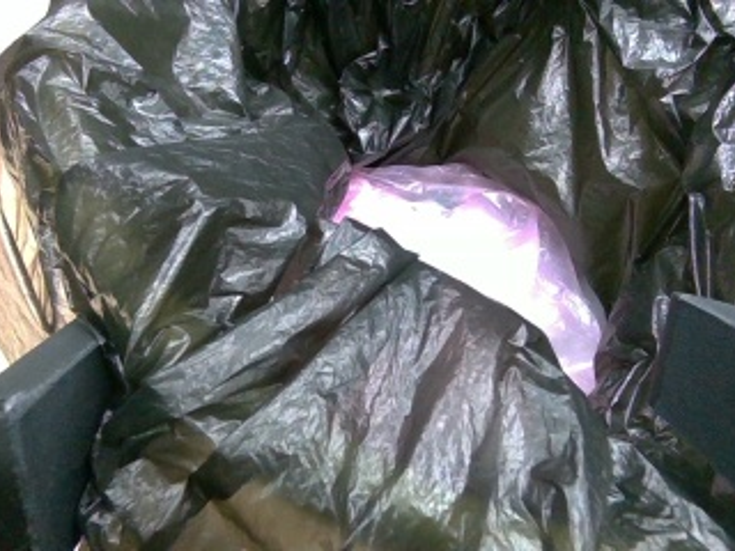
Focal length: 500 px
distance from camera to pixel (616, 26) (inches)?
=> 8.4 in.
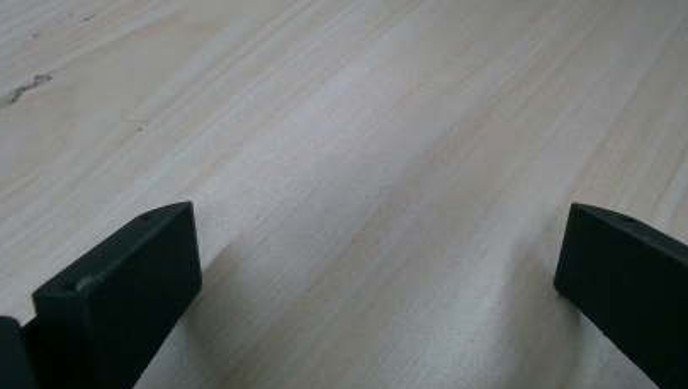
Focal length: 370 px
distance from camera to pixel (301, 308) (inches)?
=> 3.8 in.
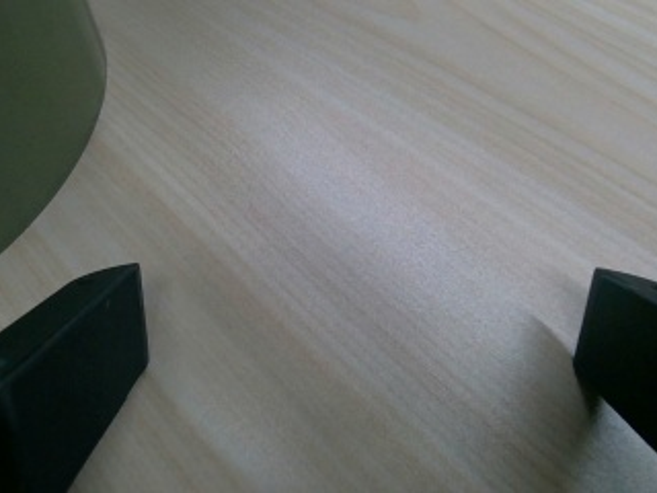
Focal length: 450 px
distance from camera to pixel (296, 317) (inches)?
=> 5.2 in.
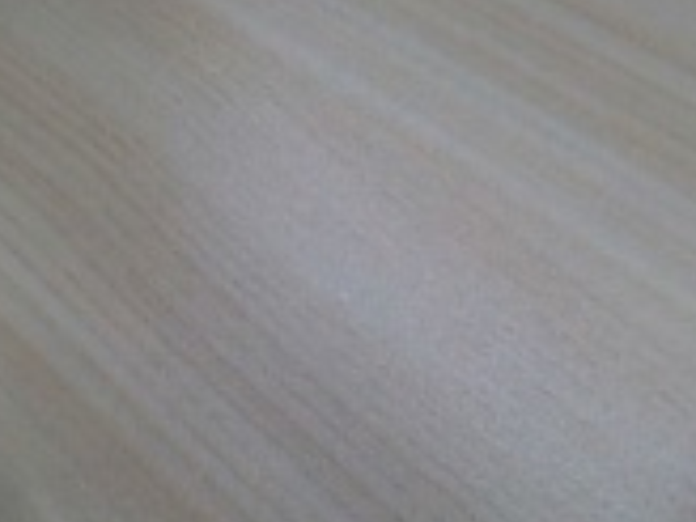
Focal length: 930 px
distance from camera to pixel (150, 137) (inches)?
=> 6.4 in.
